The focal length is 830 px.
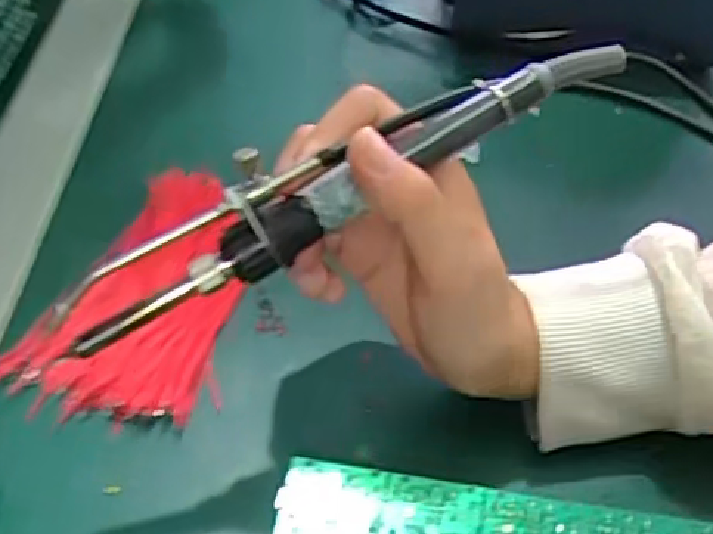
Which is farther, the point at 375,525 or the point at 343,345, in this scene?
the point at 343,345

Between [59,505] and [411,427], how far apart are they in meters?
0.133

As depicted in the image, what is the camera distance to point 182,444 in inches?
12.52

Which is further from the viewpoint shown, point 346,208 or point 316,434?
point 316,434

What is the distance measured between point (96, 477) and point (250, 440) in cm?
5.6

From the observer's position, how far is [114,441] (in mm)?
315

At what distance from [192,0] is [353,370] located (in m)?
0.286

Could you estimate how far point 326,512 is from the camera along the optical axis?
288 mm

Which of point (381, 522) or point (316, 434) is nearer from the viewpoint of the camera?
point (381, 522)

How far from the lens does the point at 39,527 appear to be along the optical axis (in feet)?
0.966

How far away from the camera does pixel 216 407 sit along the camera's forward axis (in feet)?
1.077

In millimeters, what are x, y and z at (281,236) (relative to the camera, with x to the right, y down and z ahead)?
(-23, -9, 259)

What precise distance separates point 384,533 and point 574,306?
0.351 ft

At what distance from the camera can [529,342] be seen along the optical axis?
295 millimetres

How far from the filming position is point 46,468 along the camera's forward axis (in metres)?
0.308

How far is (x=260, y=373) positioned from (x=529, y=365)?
112 mm

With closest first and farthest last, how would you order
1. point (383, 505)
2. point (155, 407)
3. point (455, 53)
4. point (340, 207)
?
1. point (340, 207)
2. point (383, 505)
3. point (155, 407)
4. point (455, 53)

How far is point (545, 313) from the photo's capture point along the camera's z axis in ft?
0.991

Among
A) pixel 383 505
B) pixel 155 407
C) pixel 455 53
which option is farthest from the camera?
pixel 455 53

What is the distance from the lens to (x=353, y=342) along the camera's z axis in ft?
1.165

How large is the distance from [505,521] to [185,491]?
117mm

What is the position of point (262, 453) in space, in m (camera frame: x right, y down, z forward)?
(-0.036, 0.071, 0.319)

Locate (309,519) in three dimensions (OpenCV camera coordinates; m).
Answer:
(-0.016, 0.087, 0.286)
